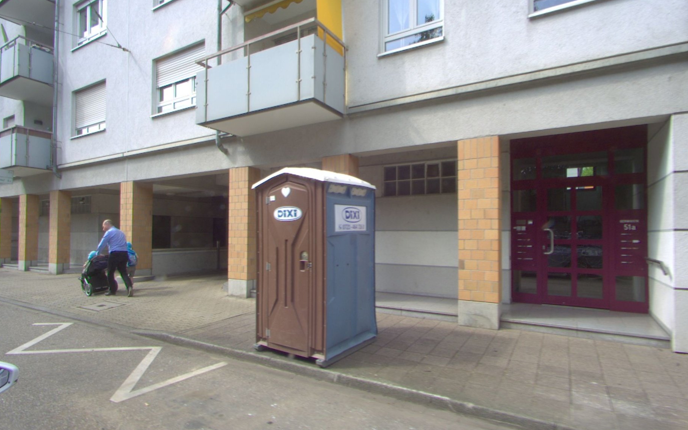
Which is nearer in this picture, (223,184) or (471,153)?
(471,153)

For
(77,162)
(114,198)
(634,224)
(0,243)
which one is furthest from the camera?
(0,243)

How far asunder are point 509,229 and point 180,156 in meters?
7.86

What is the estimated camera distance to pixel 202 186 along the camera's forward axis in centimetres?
1252

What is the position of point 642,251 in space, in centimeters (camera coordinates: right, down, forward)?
(474, 56, 583)

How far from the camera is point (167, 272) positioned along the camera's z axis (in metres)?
11.4

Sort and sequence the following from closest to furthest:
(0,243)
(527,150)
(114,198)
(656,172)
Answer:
(656,172) → (527,150) → (114,198) → (0,243)

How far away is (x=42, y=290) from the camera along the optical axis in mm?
9505

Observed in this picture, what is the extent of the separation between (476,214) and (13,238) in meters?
19.0

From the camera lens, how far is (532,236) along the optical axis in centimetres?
667

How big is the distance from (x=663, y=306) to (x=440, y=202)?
12.0 feet

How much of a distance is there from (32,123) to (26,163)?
345 centimetres

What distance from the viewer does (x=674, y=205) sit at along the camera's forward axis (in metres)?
4.61

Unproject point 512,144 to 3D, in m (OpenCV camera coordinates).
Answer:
(3.13, -1.25, 6.87)

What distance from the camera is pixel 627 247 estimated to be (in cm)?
593

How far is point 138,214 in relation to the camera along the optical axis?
10606 mm

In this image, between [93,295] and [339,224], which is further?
[93,295]

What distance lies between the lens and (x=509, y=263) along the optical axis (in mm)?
6604

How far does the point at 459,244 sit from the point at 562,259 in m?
3.89

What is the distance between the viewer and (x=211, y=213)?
18.3 metres

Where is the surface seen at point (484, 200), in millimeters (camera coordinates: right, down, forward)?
(2133, -205, 5621)

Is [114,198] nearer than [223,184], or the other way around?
[223,184]

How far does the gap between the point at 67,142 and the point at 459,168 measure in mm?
12960
